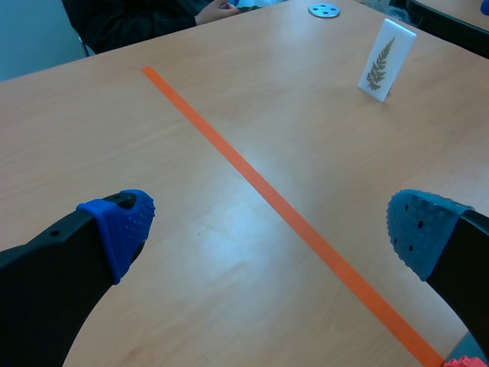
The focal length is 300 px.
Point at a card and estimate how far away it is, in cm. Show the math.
Location: (386, 61)
Edges: (370, 52), (401, 68)
Size in pixels = sqrt((401 - 370)^2 + (68 - 52)^2) = 35 px
Real size: about 5.5 cm
Distance = focal length * real size / size in pixels = 300 * 5.5 / 35 = 47.1 cm
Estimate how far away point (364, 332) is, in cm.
28.3
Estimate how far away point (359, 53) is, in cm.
59.9
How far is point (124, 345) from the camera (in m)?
0.270
